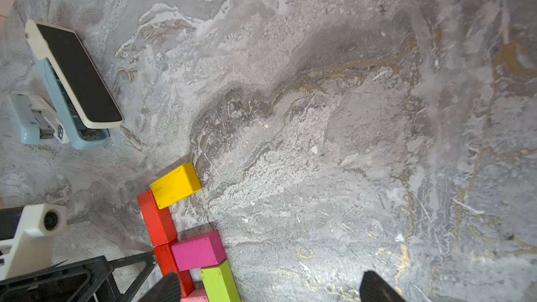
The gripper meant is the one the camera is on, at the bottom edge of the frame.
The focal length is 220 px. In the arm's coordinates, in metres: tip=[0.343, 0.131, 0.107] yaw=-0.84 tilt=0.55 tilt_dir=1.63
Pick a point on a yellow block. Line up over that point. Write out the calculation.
Yellow block: at (171, 188)
Where the gripper would land: (323, 213)
Gap right in the image ~ -0.158 m
Gap up in the image ~ 0.006 m
Image right, in the arm's axes = (cos(yaw), sin(yaw)) = (cos(-0.84), sin(-0.84)) = (0.667, -0.745)
Image up, in the arm's axes = (-sin(yaw), cos(yaw)) = (0.745, 0.667)
Move = gap right * image right + gap up * image up = -0.158 * (0.667, -0.745) + 0.006 * (0.745, 0.667) = (-0.101, 0.122) m
New position = tip + move = (0.343, 0.131) + (-0.101, 0.122) = (0.242, 0.253) m
Distance to move = sqrt((-0.101)**2 + 0.122**2) = 0.158 m
Lined up before moving (within 0.02 m)? 0.158 >= 0.02, so no
